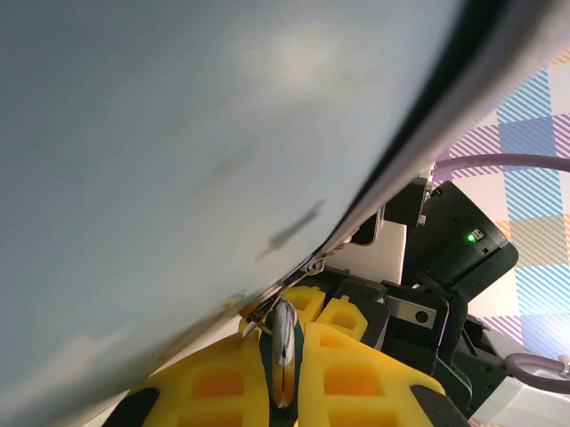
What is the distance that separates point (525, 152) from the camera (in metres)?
0.620

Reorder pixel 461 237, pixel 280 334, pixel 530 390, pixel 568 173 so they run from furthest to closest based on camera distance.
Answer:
1. pixel 568 173
2. pixel 530 390
3. pixel 461 237
4. pixel 280 334

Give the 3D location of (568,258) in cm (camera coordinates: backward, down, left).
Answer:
(-61.1, 7.7, -51.0)

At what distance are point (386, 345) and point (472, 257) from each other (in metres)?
0.092

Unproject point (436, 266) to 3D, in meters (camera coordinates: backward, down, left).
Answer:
(-0.227, 0.034, -0.102)

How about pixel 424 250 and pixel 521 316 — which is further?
pixel 521 316

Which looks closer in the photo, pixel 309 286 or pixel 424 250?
pixel 309 286

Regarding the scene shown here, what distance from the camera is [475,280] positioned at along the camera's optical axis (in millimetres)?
231

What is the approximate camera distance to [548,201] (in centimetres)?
61.5

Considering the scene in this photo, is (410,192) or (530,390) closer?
(410,192)

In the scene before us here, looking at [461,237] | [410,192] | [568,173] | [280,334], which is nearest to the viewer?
[280,334]

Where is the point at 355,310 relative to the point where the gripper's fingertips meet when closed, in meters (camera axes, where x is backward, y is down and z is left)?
(-0.060, 0.007, -0.033)

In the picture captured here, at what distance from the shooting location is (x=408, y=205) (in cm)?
16.1

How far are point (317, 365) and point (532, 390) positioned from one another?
0.262m

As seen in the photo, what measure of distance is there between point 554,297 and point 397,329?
61.9 centimetres

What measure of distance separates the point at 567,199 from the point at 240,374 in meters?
0.748

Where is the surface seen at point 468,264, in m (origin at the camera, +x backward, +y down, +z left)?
(-0.225, 0.032, -0.122)

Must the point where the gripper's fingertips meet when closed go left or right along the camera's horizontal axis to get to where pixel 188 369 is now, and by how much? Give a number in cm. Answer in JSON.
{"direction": "left", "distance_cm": 1.9}

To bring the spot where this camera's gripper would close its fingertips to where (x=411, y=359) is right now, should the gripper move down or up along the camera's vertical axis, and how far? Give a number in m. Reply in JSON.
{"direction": "down", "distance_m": 0.036}

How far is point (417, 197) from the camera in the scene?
0.159 meters

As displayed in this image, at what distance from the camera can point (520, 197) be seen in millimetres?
624

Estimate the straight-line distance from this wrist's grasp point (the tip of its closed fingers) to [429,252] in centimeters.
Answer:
16.8

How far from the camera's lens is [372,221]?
161 millimetres

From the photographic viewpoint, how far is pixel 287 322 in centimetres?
7.5

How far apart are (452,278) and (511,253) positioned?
0.130 feet

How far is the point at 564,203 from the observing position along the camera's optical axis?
611 millimetres
